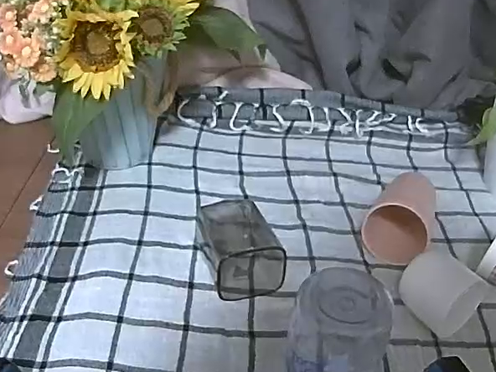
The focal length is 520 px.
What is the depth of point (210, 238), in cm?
48.0
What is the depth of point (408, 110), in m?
0.743
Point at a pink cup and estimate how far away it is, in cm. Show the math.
Position in the image: (397, 227)
Edges: (377, 199), (429, 239)
Apparent span = √((429 − 377)² + (239 − 199)²) = 66 px
True span ≈ 7.1 cm
Depth = focal length × true span / apparent span = 520 × 7.1 / 66 = 55.9 cm
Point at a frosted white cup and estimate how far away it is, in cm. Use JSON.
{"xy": [439, 287], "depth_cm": 42.8}
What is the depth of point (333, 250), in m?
0.546
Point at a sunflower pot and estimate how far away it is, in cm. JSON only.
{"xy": [118, 140], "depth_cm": 63.3}
